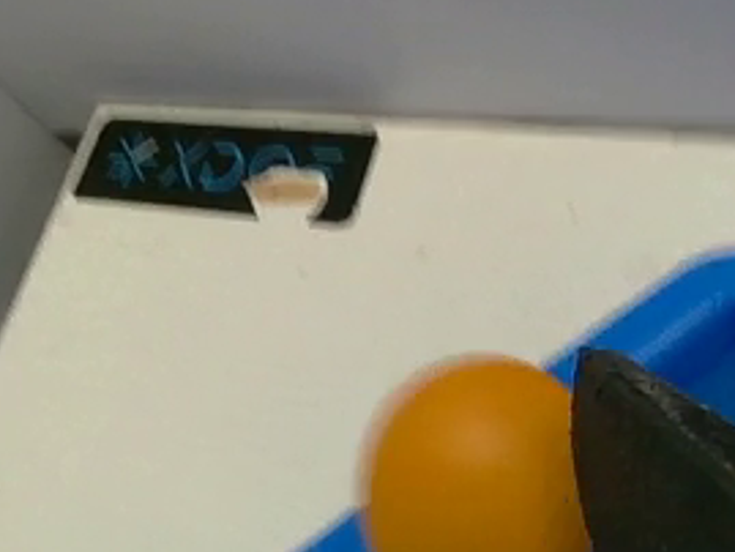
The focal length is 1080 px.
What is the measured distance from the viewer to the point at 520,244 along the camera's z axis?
29.9 centimetres

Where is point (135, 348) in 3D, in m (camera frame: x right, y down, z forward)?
(-0.072, 0.022, 0.329)

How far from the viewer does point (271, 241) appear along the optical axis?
12.92 inches

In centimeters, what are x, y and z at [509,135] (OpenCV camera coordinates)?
(4.1, -4.1, 31.6)

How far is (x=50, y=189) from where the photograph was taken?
0.42 metres

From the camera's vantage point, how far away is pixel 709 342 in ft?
0.62

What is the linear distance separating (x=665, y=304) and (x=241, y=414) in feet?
0.49

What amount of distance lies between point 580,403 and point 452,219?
16.8 cm

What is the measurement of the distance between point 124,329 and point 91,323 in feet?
0.04

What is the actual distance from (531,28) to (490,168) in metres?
0.05

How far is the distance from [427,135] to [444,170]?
0.047 feet

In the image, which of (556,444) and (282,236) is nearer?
(556,444)

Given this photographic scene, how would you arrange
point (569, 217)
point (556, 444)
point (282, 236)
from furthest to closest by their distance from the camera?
1. point (282, 236)
2. point (569, 217)
3. point (556, 444)

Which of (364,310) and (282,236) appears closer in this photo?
(364,310)

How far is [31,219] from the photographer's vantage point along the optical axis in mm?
414

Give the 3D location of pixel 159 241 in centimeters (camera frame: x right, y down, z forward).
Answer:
(-6.7, -1.1, 34.3)

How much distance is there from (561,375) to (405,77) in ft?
0.48

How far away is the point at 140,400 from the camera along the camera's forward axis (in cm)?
32.0

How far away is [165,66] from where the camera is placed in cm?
34.6

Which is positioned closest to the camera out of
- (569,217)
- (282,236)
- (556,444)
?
(556,444)

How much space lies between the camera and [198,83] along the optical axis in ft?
1.15

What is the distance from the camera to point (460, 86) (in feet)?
1.01
